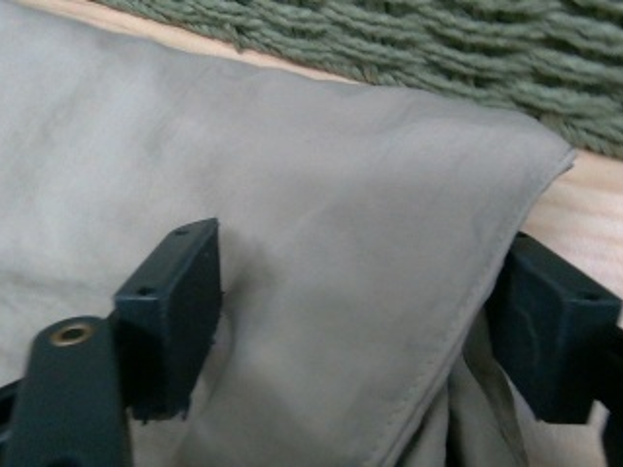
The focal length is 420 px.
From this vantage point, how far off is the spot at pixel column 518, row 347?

0.075 m

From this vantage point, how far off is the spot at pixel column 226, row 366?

0.079 m

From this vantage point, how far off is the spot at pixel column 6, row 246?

0.094 m

